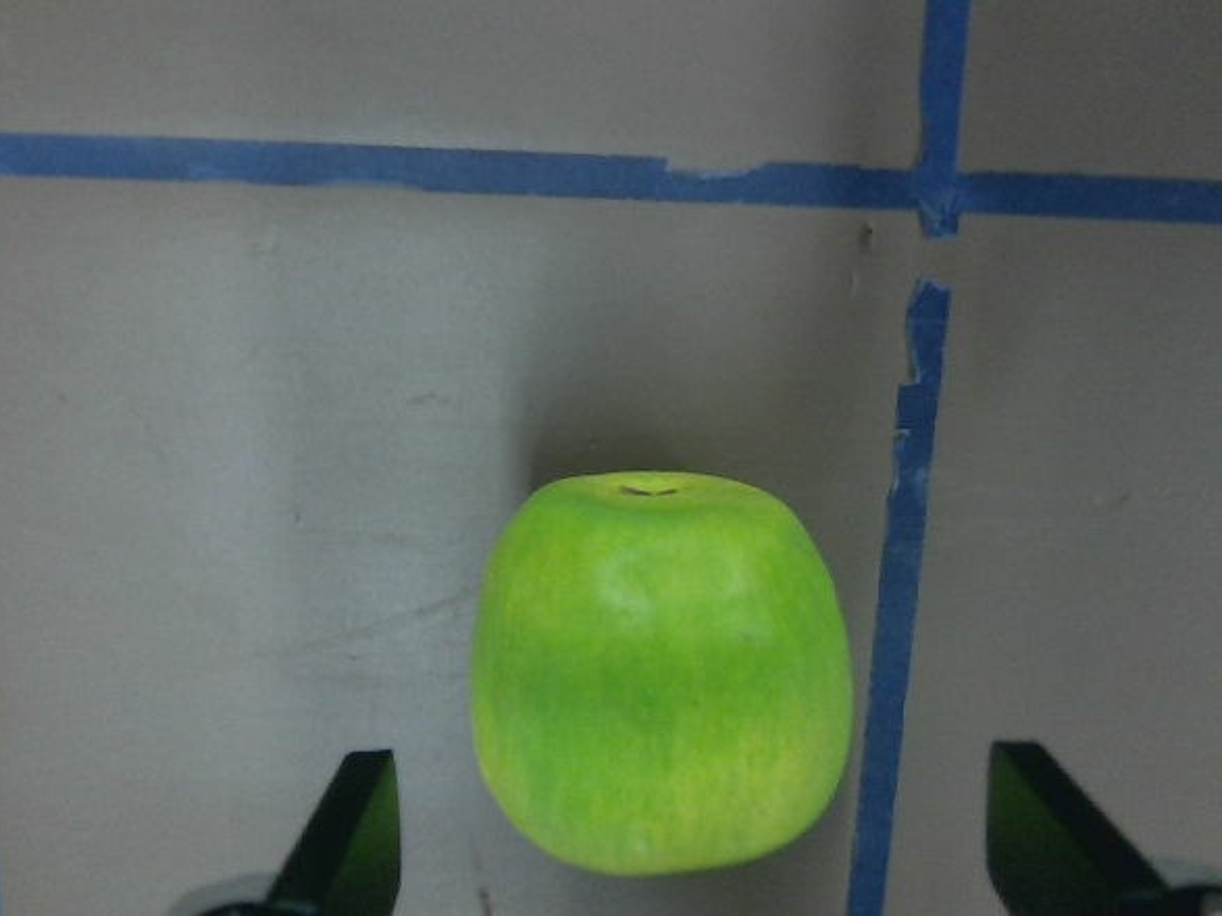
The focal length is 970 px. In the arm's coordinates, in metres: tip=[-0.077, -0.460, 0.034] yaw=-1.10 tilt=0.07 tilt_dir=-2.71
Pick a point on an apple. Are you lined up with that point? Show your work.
Apple: pixel (660, 677)
Where the gripper would land: (680, 720)
Error right in the picture: about -0.003 m
Error up in the picture: about 0.007 m
Picture right, in the arm's axes = (cos(yaw), sin(yaw)) = (cos(-1.10), sin(-1.10)) = (0.454, -0.891)
Picture up, in the arm's axes = (-sin(yaw), cos(yaw)) = (0.891, 0.454)
Move = error right * picture right + error up * picture up = -0.003 * (0.454, -0.891) + 0.007 * (0.891, 0.454) = (0.005, 0.006) m
New position = tip + move = (-0.077, -0.460) + (0.005, 0.006) = (-0.072, -0.454) m
Distance to move = sqrt(0.005^2 + 0.006^2) = 0.008 m
Lined up (within 0.02 m)? 0.008 < 0.02, so yes
